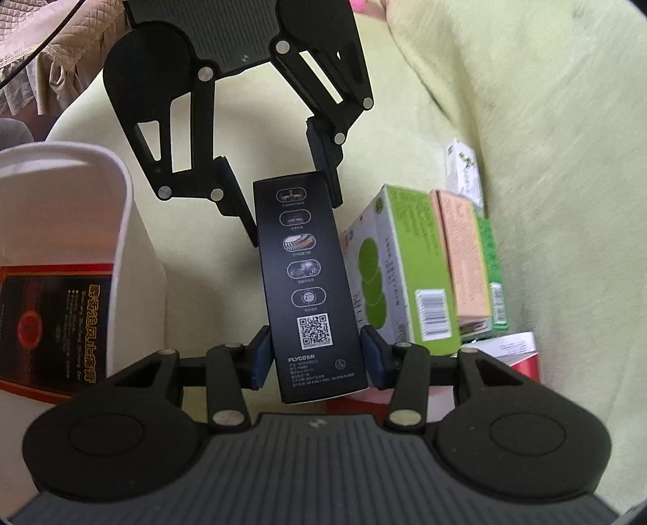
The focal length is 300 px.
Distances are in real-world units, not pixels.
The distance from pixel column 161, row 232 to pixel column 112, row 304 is 15.7 cm.
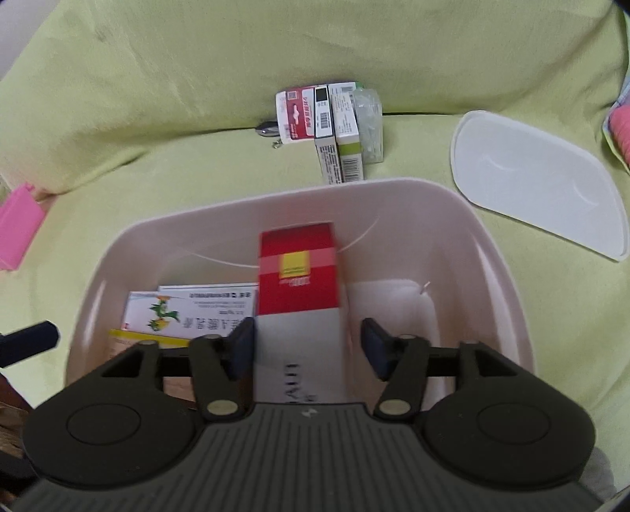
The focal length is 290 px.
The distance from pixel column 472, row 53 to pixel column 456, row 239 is 33.0 cm.
